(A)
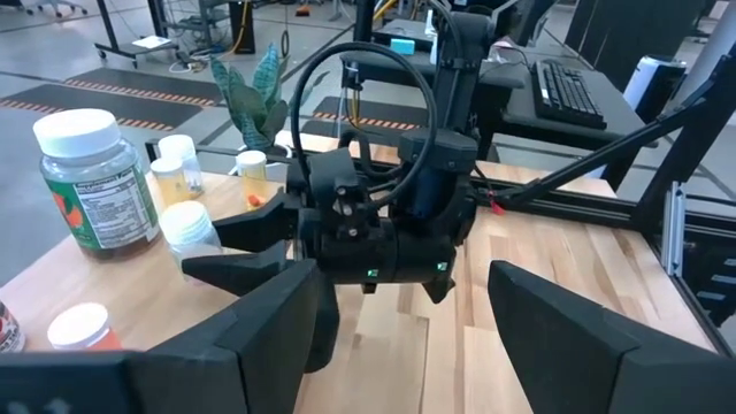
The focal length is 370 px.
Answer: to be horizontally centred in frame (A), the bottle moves right.
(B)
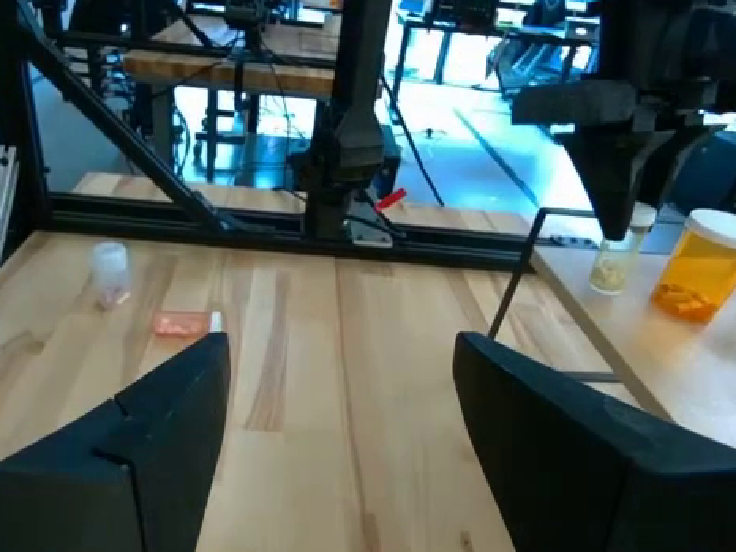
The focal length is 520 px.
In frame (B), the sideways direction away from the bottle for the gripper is left.
